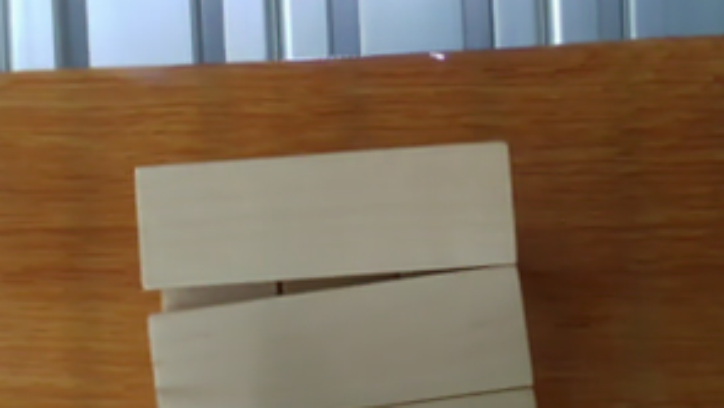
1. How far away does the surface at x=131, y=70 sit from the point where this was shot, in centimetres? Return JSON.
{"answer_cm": 32.4}
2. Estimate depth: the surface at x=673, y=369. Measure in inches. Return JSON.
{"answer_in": 12.5}
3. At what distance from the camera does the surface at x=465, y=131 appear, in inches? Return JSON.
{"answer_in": 12.7}
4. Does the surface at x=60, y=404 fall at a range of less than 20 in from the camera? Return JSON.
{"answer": true}
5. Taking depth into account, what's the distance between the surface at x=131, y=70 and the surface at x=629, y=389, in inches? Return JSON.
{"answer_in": 6.7}
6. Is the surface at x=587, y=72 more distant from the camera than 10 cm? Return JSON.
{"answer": true}
